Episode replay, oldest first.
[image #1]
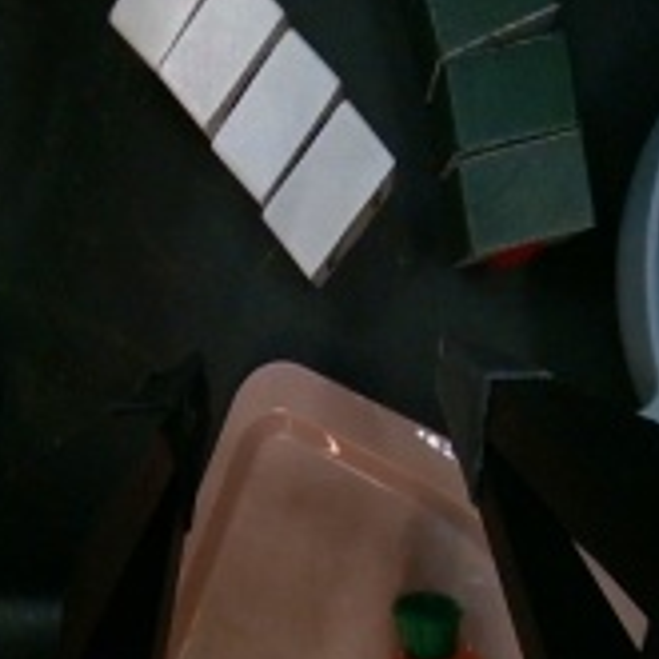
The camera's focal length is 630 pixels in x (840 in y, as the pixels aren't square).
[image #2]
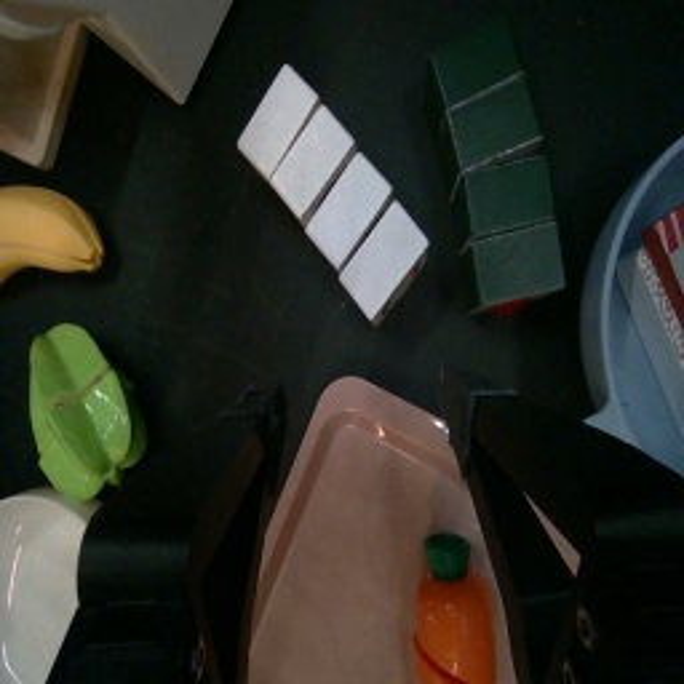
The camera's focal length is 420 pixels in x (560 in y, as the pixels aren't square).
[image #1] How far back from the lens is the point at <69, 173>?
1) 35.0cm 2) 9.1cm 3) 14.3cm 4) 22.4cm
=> 4) 22.4cm
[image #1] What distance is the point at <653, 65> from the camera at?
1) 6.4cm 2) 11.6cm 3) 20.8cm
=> 3) 20.8cm
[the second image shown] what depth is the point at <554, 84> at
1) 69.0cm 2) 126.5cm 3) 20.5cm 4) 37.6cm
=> 3) 20.5cm
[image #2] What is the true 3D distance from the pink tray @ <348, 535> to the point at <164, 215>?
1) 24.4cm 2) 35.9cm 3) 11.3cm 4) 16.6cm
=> 4) 16.6cm
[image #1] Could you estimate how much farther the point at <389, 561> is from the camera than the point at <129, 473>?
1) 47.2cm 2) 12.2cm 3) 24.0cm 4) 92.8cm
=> 2) 12.2cm
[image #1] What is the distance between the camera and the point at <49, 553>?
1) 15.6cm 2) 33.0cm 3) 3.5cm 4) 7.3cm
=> 4) 7.3cm
